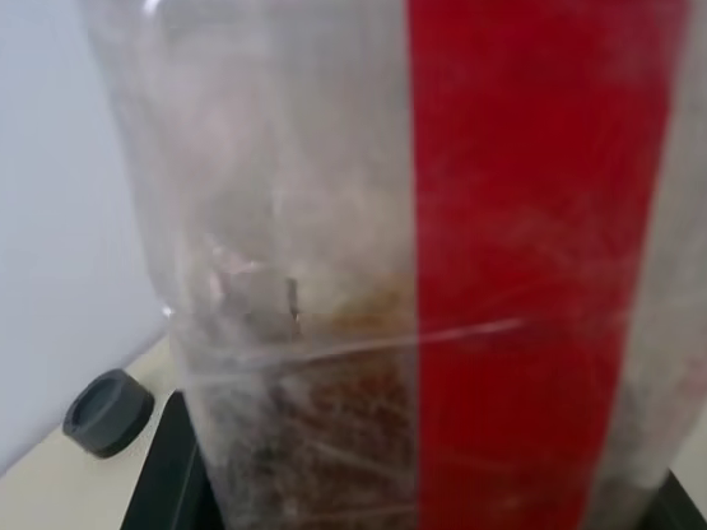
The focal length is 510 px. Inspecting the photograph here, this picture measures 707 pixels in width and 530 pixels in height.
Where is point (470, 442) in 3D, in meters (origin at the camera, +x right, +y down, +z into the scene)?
(0.017, 0.026, 0.076)

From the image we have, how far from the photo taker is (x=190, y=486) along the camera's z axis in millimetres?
66

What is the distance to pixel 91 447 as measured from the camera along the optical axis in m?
0.385

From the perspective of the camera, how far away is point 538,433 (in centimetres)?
7.8

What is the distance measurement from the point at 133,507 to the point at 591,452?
0.067 m

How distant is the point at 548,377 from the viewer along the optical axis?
85 mm

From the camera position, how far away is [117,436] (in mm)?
380

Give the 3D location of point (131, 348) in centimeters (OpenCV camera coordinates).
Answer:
(-20.5, 7.8, 45.8)

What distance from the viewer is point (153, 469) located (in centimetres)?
6.9

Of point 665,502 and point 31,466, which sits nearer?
point 665,502

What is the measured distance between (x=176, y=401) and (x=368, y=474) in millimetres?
31

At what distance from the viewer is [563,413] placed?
0.268 ft

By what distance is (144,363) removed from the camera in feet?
1.536

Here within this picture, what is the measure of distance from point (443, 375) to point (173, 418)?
43mm

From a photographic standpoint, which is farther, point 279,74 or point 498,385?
point 279,74

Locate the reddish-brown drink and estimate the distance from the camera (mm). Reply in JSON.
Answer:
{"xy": [333, 456], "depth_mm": 72}

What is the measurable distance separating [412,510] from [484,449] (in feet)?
0.045
